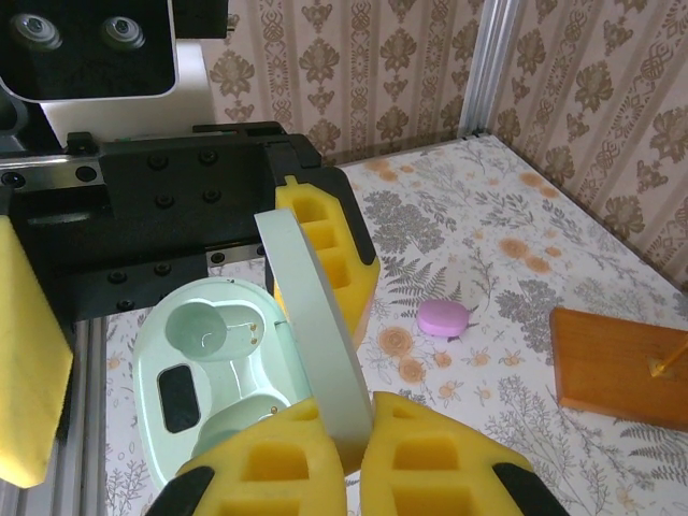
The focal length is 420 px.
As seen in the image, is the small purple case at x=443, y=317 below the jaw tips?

no

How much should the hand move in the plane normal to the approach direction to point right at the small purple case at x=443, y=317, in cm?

11.3 centimetres to the right, 19.7 centimetres down

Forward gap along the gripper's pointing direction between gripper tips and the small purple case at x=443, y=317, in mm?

around 342 millimetres

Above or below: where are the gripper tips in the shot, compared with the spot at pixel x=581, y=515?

above

